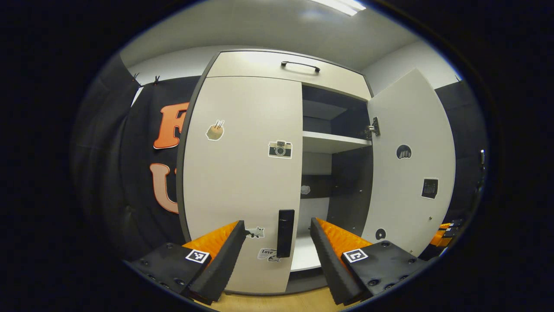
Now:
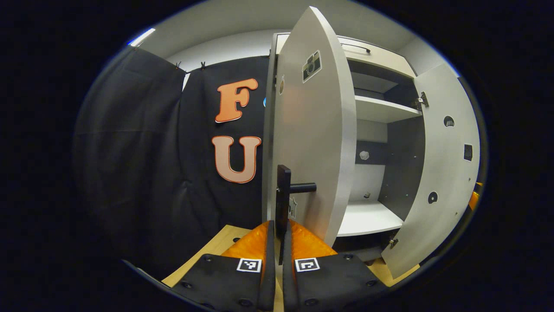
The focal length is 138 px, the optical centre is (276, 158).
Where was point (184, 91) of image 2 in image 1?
[132, 108]
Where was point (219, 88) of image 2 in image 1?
[162, 109]
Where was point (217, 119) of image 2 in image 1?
[155, 145]
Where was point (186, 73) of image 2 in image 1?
[140, 86]
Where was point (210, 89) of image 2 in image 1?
[155, 109]
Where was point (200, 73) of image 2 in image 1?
[152, 88]
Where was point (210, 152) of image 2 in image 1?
[148, 179]
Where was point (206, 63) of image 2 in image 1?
[160, 78]
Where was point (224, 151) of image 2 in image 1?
[161, 179]
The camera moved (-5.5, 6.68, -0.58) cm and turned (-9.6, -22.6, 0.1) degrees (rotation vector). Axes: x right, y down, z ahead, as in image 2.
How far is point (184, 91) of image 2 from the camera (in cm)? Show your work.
Same point in image 1: (132, 108)
Lens distortion: too large to triangulate
Estimated depth ≈ 71.3 cm
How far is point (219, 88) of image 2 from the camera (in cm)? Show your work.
Same point in image 1: (162, 109)
Lens distortion: too large to triangulate
Estimated depth ≈ 73.4 cm
